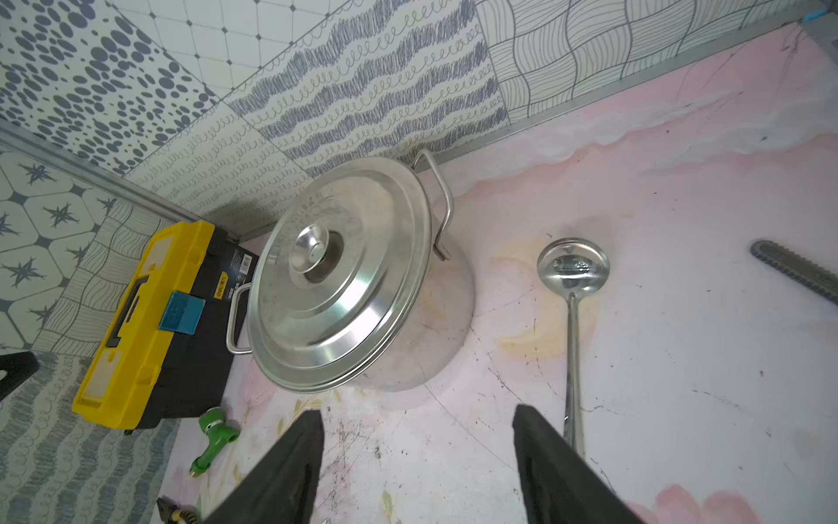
Q1. Can you confirm the ladle seen at x=572, y=339 lies to the right of the end effector?
A1. yep

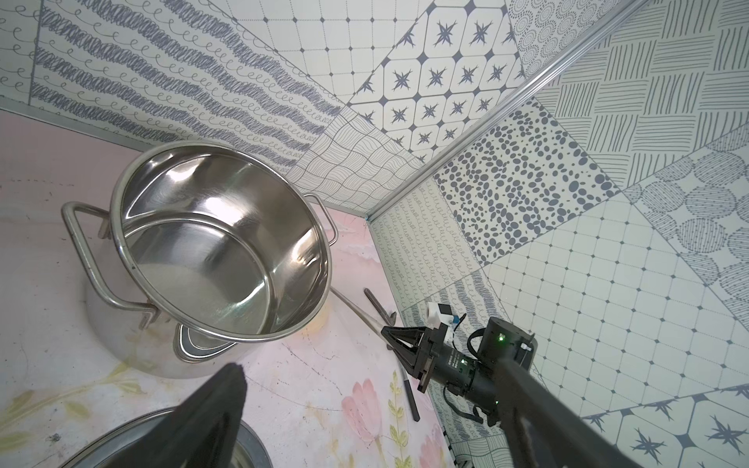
Q2. Can you confirm the steel pot seen at x=133, y=356 lies to the right of the end effector?
A2. nope

